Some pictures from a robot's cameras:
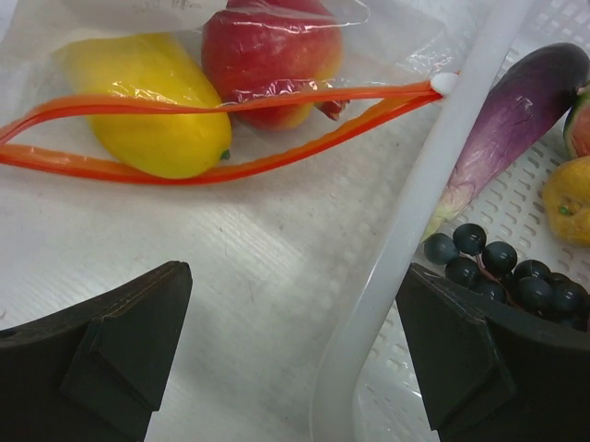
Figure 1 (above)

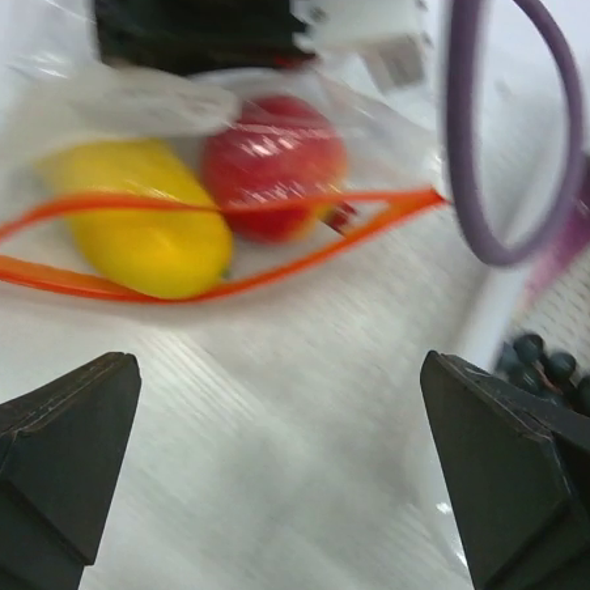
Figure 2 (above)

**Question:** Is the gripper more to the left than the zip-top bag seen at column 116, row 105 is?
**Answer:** No

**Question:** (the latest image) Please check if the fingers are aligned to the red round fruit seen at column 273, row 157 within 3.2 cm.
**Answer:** Yes

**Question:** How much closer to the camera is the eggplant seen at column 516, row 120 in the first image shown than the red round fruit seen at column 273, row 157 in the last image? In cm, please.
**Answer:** 3.7 cm

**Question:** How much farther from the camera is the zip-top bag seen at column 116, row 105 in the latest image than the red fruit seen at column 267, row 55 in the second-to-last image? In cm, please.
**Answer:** 4.5 cm

